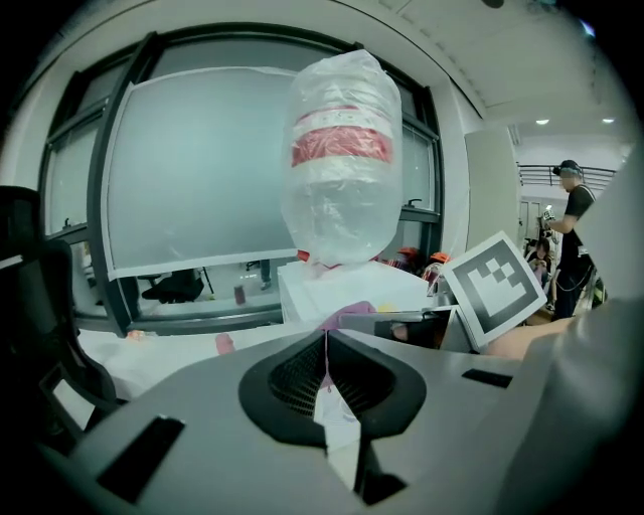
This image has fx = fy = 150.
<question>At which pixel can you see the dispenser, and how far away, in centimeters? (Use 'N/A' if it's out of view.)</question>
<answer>343,292, 25.1 cm</answer>
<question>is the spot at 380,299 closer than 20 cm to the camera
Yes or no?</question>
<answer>No.</answer>
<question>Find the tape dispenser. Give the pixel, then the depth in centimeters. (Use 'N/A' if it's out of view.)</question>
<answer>N/A</answer>
